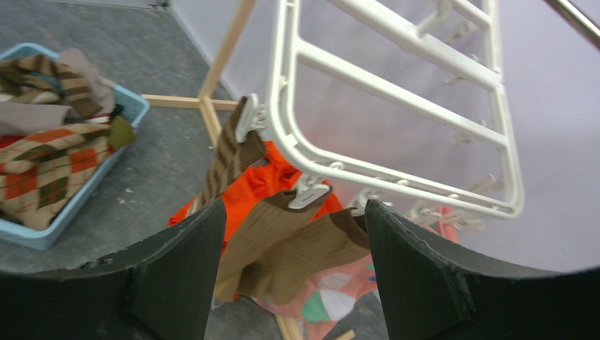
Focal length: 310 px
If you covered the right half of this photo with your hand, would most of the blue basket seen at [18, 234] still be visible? yes
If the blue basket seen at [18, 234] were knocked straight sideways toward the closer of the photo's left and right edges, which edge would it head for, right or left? left
